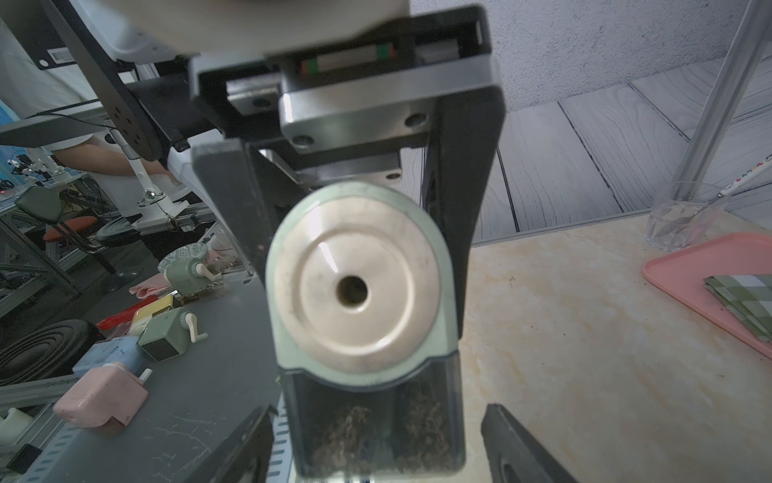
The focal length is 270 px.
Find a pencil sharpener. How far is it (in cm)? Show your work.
Location: (360, 269)
Edge pixels: (273, 336), (456, 323)
Size in pixels = sqrt((456 - 273)^2 + (336 - 323)^2) = 183 px
Physical size: about 5.5 cm
Distance from the camera = focal length * physical size / size in pixels = 270 * 5.5 / 183 = 8.1 cm
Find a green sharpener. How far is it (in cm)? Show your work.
Location: (170, 333)
Edge pixels: (157, 315), (181, 354)
Size in pixels = sqrt((181 - 157)^2 + (354 - 315)^2) = 46 px
Physical size: about 8.2 cm
Distance from the camera = focal length * physical size / size in pixels = 270 * 8.2 / 46 = 48.1 cm
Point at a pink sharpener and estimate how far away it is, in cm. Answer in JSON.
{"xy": [100, 403], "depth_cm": 38.1}
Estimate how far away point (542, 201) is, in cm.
59.3
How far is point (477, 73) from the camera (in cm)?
7.9
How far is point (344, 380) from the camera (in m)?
0.082
